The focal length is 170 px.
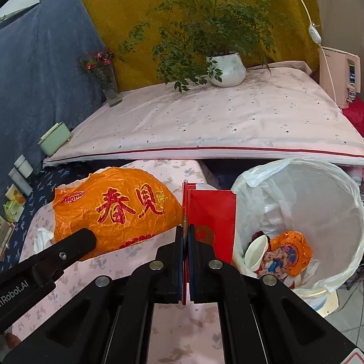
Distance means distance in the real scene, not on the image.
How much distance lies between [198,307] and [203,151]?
0.299 m

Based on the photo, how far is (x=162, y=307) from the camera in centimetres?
19.4

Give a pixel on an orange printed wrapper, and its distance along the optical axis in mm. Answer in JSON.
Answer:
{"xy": [289, 252], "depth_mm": 328}

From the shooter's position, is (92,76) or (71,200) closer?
(71,200)

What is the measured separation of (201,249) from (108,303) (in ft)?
0.194

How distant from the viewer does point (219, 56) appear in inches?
20.11

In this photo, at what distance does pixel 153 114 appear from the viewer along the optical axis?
59.3 cm

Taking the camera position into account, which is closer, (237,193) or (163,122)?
(237,193)

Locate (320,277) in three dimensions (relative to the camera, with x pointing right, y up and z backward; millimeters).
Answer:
(302, -206, -243)

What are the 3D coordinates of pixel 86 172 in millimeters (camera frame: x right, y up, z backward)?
(-489, 52, -798)

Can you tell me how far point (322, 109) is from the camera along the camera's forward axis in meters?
0.347

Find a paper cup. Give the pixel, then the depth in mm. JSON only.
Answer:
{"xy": [256, 249], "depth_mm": 331}

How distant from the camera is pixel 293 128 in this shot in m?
0.318

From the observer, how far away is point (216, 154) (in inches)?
14.24

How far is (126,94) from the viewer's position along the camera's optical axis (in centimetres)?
110.1

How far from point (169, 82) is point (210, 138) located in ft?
2.657

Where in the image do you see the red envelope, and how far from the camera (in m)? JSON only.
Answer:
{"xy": [211, 221], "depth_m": 0.139}

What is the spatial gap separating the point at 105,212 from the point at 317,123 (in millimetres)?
467

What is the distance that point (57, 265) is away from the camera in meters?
0.080
